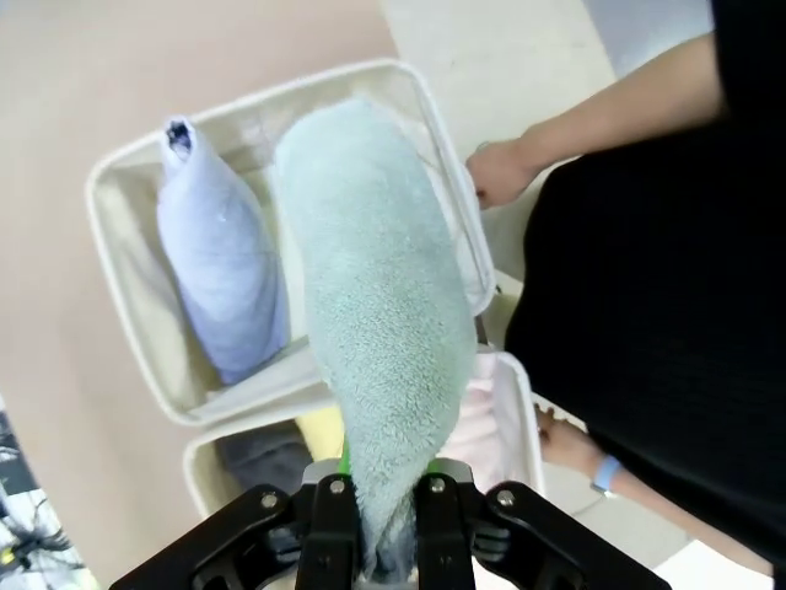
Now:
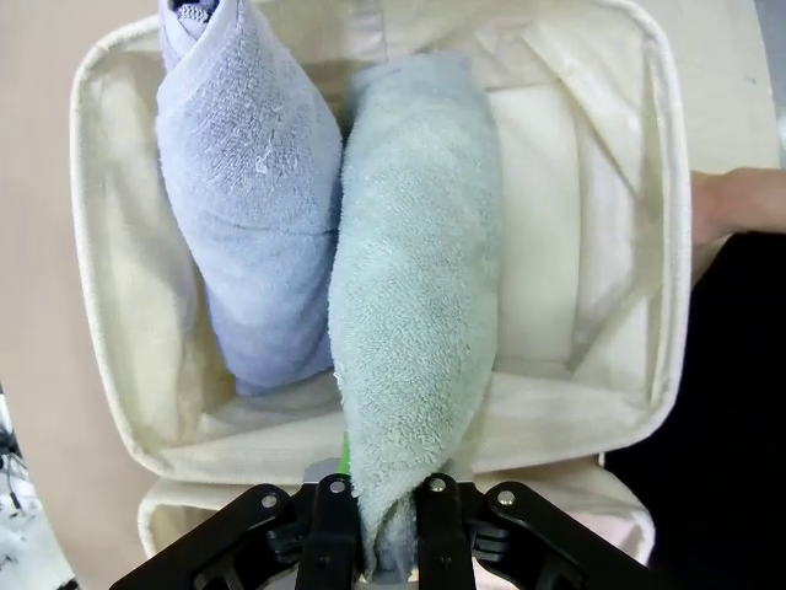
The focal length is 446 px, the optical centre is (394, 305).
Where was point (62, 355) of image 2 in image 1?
[80, 414]
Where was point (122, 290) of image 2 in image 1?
[144, 314]
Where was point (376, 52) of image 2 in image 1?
[258, 138]
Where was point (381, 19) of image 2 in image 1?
[257, 118]
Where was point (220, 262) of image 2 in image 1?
[202, 280]
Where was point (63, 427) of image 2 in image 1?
[91, 476]
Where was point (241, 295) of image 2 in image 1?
[217, 299]
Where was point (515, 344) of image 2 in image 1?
hidden
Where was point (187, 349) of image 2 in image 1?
[188, 350]
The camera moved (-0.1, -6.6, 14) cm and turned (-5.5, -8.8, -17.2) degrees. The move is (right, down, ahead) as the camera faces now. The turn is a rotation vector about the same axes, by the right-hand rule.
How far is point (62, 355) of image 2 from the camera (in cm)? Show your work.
In image 1: (80, 414)
Lens distortion: too large to triangulate
Depth by eye ~ 33.2 cm
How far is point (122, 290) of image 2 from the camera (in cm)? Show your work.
In image 1: (144, 314)
Lens distortion: too large to triangulate
Depth by eye ~ 18.9 cm
